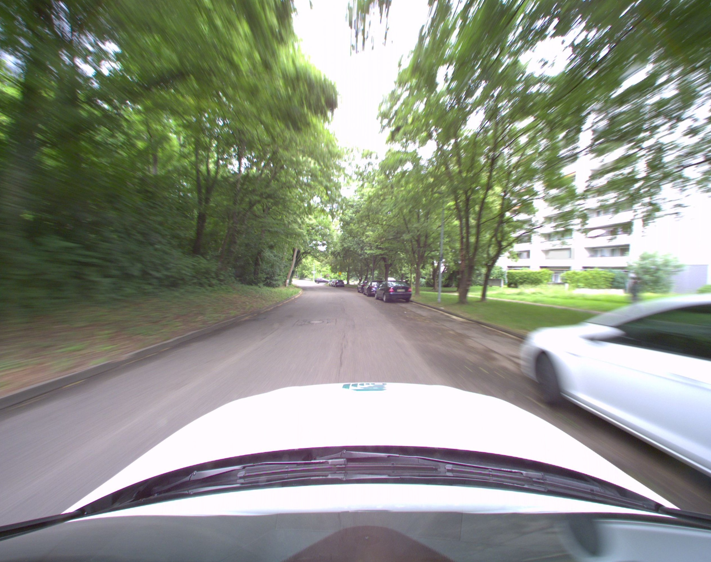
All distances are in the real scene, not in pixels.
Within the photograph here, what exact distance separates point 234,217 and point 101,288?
8511mm

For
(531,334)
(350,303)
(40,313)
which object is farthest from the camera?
(350,303)

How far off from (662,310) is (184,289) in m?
13.2

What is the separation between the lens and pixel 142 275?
956 cm

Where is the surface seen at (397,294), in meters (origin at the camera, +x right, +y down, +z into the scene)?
(2.61, 0.84, 16.92)

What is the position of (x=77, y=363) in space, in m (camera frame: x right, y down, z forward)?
(-4.64, 1.36, 4.68)

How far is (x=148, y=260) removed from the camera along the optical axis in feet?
32.6

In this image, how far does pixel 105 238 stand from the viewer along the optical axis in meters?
8.71

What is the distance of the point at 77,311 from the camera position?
6341 millimetres

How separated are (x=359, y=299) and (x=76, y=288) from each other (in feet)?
50.6

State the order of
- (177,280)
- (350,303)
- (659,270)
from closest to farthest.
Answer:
(177,280)
(350,303)
(659,270)

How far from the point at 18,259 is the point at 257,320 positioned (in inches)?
245

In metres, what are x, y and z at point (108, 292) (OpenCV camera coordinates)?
(-6.78, 0.31, 7.66)

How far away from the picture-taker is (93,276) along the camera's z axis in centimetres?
822

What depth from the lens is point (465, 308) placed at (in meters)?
12.1

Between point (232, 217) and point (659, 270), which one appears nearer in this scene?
point (232, 217)

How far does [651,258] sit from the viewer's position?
25143mm

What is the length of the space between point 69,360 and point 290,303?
1380 cm

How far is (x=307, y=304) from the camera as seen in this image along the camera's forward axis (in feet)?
58.1

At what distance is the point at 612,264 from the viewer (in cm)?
3340

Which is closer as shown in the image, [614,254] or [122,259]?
[122,259]

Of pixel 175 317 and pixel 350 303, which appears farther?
pixel 350 303

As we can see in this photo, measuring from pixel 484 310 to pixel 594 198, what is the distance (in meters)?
6.37
